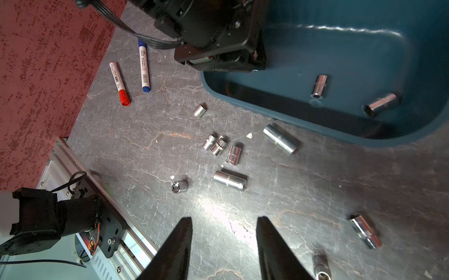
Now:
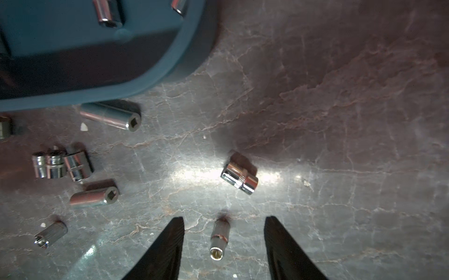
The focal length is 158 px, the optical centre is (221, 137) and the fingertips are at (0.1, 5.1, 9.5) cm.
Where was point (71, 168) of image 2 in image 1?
[231, 154]
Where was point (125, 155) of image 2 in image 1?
[267, 166]
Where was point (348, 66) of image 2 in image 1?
out of view
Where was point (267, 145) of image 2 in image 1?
[397, 220]
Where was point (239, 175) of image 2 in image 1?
[367, 229]
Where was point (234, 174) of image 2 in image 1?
[361, 226]
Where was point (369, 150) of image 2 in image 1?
out of view
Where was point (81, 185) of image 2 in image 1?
[220, 167]
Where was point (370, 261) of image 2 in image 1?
out of view
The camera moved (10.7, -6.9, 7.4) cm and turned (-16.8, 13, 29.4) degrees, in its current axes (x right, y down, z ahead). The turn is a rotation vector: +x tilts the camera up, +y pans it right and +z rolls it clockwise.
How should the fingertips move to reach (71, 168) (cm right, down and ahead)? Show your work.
Same point in image 1: (231, 154)
Lens distortion: small
Corrected for the turn = (231, 154) rotated by (16.8, -13, -29.4) degrees = (191, 111)
Disparity in x = 191 - 71 = 120 px
Pixels from centre = 191 - 221 = -30 px
Depth = (focal length * move right - pixels from centre * move ahead) / disparity = (158 * 10.7 - (-30) * 7.4) / 120 = (1690.6 - (-222)) / 120 = 1912.6 / 120 = 15.9 cm
Right of the camera: about -15.1 cm
Down from the camera: about 2.9 cm
From the fingertips = (right, down, depth) - fingertips = (-15.1, 2.9, 15.9) - (0.1, 5.1, 9.5) = (-15.2, -2.2, 6.4) cm
Between the fingers? no
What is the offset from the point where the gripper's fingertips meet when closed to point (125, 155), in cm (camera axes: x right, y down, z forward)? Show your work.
Same point in image 1: (267, 166)
Lens distortion: small
Corrected for the turn = (267, 166) rotated by (16.8, -13, -29.4) degrees = (228, 104)
Disparity in x = 228 - 125 = 103 px
Pixels from centre = 228 - 221 = 7 px
Depth = (focal length * move right - pixels from centre * move ahead) / disparity = (158 * 10.7 - 7 * 7.4) / 103 = (1690.6 - 51.8) / 103 = 1638.8 / 103 = 15.9 cm
Right of the camera = (x - centre x) * depth / focal length = (125 - 221) * 15.9 / 158 = -9.7 cm
Down from the camera = (y - centre y) * depth / focal length = (155 - 137) * 15.9 / 158 = 1.8 cm
From the fingertips = (right, down, depth) - fingertips = (-9.7, 1.8, 15.9) - (0.1, 5.1, 9.5) = (-9.8, -3.3, 6.4) cm
Between the fingers? no
